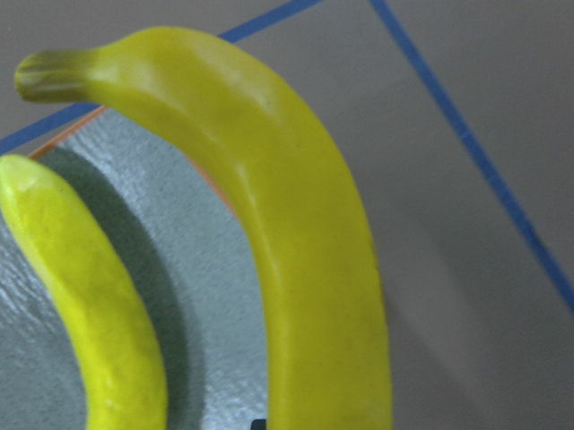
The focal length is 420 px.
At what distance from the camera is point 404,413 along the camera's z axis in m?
0.255

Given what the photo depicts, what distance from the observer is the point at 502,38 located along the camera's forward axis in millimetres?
293

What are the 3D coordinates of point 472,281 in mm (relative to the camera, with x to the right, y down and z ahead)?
(119, 42, 268)

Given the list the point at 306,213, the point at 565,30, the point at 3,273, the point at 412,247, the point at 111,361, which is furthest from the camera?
the point at 565,30

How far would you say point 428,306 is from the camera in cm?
26.5

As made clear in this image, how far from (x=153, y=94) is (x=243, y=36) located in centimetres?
16.2

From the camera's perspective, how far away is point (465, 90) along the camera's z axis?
0.940 ft

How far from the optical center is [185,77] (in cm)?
14.3

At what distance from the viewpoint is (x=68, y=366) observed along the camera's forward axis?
217 mm

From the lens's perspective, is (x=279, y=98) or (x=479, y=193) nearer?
(x=279, y=98)

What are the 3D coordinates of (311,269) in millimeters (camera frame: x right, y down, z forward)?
(8, 16, 129)

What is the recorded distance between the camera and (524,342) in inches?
10.37

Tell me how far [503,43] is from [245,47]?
0.182 meters

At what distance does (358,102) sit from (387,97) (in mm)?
20

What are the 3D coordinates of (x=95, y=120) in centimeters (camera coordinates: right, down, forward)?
(-9.8, -4.9, 21.3)

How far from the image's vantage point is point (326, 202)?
0.437 feet

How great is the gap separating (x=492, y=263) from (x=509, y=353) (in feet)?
0.187

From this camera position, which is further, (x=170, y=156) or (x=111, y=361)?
(x=170, y=156)

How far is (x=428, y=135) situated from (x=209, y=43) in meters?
0.181

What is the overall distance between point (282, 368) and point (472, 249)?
18.9cm

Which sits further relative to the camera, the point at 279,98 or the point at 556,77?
the point at 556,77

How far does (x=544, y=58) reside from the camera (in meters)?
0.292

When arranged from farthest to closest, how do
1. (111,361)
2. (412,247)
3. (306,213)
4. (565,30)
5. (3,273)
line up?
(565,30), (412,247), (3,273), (111,361), (306,213)
